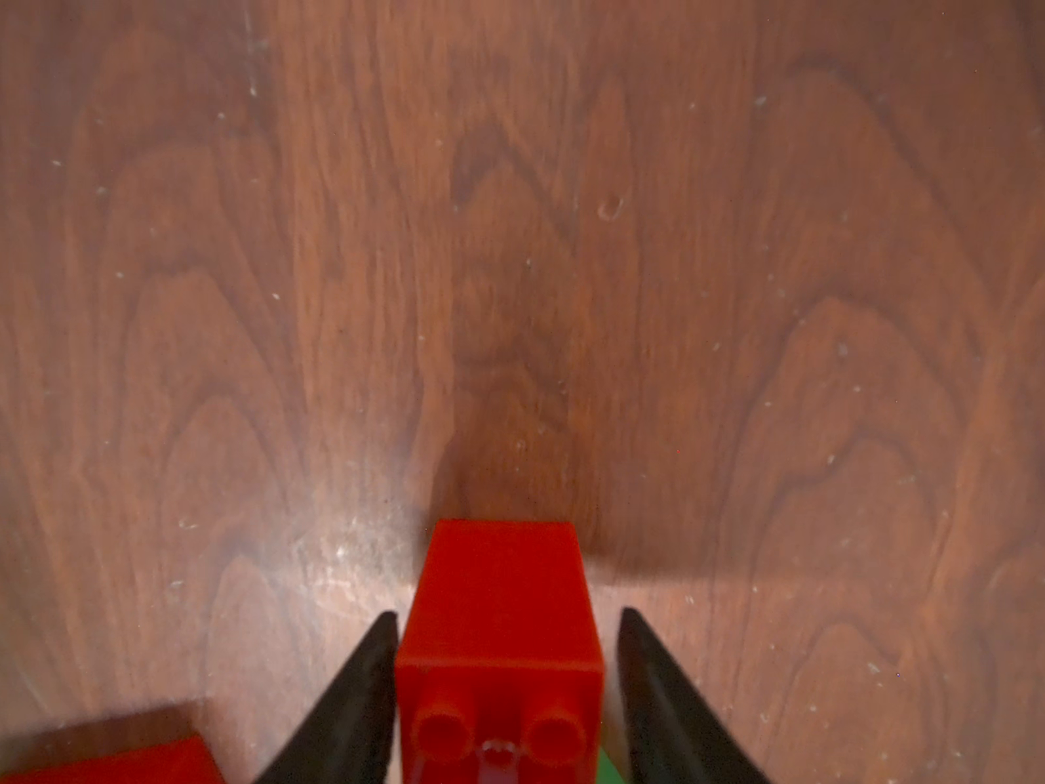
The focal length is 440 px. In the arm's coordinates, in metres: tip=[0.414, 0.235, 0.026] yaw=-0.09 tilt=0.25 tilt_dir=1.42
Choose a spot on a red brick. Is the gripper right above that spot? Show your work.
Red brick: at (498, 564)
Spot straight below the gripper: (514, 637)
Gap right in the picture ≈ -0.003 m
Gap up in the picture ≈ 0.018 m
Picture right, in the arm's axes = (cos(yaw), sin(yaw)) = (cos(-0.09), sin(-0.09)) = (0.996, -0.090)
Picture up, in the arm's axes = (-sin(yaw), cos(yaw)) = (0.090, 0.996)
Move = gap right × picture right + gap up × picture up = -0.003 × (0.996, -0.090) + 0.018 × (0.090, 0.996) = (-0.001, 0.018) m
New position = tip + move = (0.414, 0.235) + (-0.001, 0.018) = (0.413, 0.253) m
Length of the move = √((-0.001)² + 0.018²) = 0.018 m
Lined up (within 0.02 m)? 0.018 < 0.02, so yes
